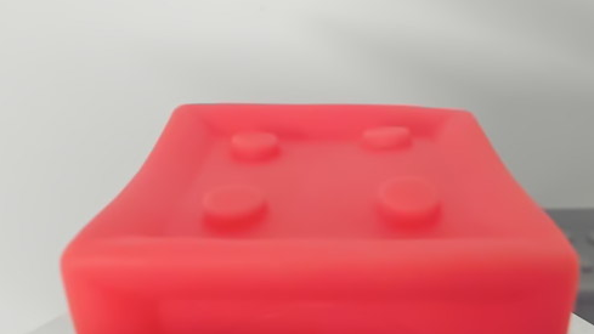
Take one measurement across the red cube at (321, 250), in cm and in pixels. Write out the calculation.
True span ≈ 5.6 cm
Edge pixels: (67, 250), (572, 250)
Apparent span = 572 - 67 = 505 px
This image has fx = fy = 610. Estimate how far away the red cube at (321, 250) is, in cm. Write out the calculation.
Depth = focal length * true span / apparent span = 610 * 5.6 / 505 = 6.8 cm
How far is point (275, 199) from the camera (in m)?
0.078
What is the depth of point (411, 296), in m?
0.068
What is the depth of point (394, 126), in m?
0.100
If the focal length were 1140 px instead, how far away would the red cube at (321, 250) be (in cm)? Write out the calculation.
Depth = focal length * true span / apparent span = 1140 * 5.6 / 505 = 12.6 cm
